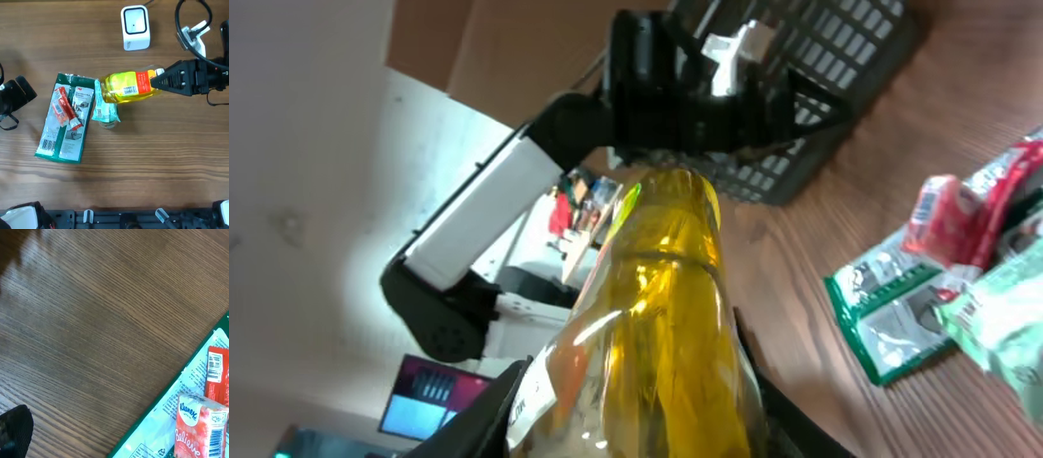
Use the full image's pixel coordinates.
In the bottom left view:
[request] Determine the displacement, expressed in the gripper frame, that brings the fingertips to the tissue pack at x=200, y=427. Answer in cm. No need to be exact. Reply in plain English.
[reply] Estimate: 5 cm right, 8 cm down and 7 cm forward.
